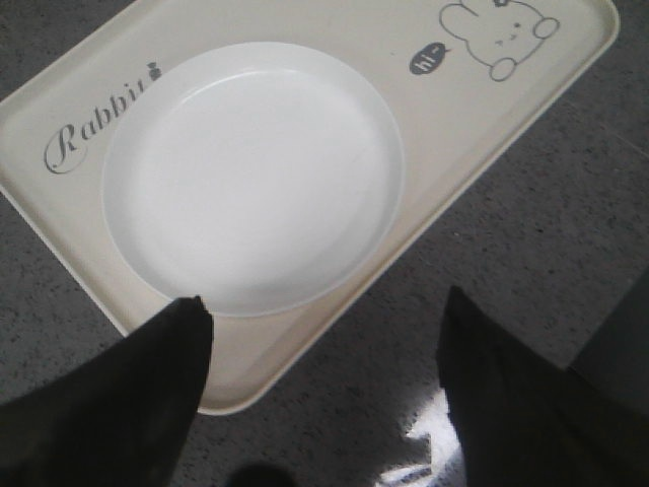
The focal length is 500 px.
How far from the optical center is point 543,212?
0.308m

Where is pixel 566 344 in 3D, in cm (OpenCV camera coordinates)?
(13.5, 6.9, 28.1)

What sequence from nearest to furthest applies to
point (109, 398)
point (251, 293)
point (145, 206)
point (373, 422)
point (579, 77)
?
point (109, 398) < point (373, 422) < point (251, 293) < point (145, 206) < point (579, 77)

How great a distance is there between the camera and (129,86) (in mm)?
351

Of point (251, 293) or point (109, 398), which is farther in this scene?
point (251, 293)

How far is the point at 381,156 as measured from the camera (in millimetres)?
315

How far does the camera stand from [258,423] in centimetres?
27.4

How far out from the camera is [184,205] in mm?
316

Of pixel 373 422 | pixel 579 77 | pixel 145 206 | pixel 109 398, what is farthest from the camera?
pixel 579 77

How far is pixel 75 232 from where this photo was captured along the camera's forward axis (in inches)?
12.41

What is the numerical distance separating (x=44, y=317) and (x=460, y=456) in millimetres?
251

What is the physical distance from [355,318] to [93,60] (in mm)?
260

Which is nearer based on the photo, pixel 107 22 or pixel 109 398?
pixel 109 398

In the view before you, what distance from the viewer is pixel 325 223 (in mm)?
308

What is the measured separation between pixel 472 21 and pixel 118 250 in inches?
11.12

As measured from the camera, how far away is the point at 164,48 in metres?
0.361

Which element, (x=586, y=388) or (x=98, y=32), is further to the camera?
(x=98, y=32)

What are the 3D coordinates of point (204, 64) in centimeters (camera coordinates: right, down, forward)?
(-8.1, -10.4, 33.3)

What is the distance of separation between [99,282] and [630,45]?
0.383 meters

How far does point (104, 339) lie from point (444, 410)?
19.8cm

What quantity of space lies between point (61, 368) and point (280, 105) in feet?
0.688

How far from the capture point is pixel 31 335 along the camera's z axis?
29.7cm

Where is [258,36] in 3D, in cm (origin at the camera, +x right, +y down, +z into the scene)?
(-4.9, -13.4, 36.2)
